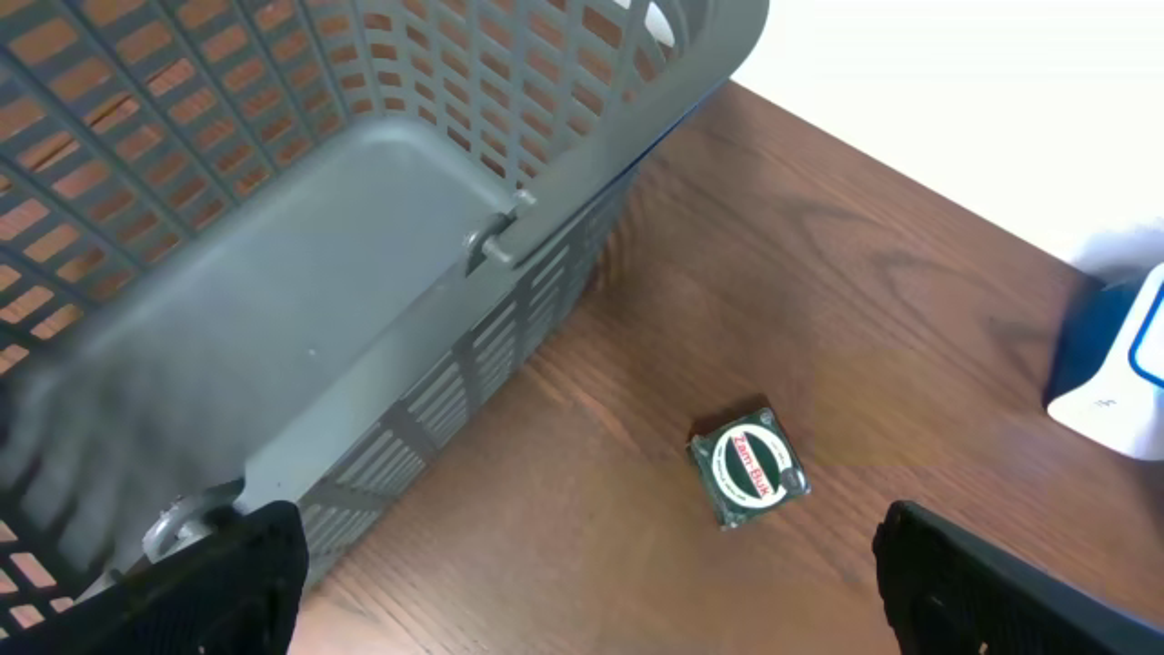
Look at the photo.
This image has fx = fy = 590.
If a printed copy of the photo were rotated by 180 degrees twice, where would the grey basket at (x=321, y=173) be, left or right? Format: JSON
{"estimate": "left"}
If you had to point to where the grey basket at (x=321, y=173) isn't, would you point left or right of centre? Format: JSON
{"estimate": "right"}
